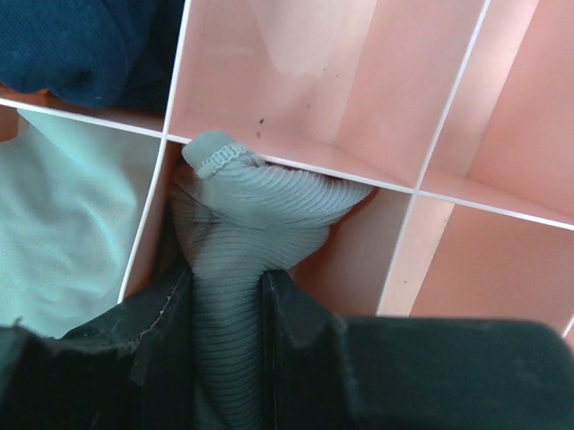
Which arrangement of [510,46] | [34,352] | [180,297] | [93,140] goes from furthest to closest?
[510,46] > [93,140] > [180,297] > [34,352]

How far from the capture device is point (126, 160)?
0.124 metres

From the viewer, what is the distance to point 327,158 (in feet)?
0.426

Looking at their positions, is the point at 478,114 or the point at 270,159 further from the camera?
the point at 478,114

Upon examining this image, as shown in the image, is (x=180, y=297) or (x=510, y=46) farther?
(x=510, y=46)

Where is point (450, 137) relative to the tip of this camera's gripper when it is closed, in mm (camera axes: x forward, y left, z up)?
(34, -95, 52)

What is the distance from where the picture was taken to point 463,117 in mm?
179

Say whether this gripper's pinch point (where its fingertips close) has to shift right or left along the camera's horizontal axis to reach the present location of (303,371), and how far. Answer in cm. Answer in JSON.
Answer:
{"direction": "right", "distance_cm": 2.4}

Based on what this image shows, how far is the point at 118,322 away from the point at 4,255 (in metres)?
0.086

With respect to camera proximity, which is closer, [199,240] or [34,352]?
[34,352]

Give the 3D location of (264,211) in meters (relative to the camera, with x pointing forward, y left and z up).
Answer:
(0.110, 0.007, 0.001)

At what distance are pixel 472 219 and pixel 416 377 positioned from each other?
0.169 m

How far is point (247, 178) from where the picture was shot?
0.104 m

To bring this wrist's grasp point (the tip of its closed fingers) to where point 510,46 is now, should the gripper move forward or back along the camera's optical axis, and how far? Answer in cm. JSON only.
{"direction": "forward", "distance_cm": 2.4}

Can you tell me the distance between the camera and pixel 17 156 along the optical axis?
12.8 centimetres

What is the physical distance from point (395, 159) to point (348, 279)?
46 millimetres

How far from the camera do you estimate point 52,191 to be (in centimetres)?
13.3

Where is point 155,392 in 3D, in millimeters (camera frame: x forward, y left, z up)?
(72, 25, -35)

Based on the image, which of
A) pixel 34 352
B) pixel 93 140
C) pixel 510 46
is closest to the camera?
pixel 34 352

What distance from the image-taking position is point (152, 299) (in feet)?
0.302

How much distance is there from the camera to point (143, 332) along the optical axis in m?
0.069

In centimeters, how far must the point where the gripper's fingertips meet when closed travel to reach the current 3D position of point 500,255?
11.5

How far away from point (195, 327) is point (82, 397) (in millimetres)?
65

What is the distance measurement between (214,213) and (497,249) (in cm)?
12.8

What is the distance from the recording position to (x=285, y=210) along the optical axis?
11.2 cm

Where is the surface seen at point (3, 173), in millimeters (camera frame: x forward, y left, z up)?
(125, 100, 15)
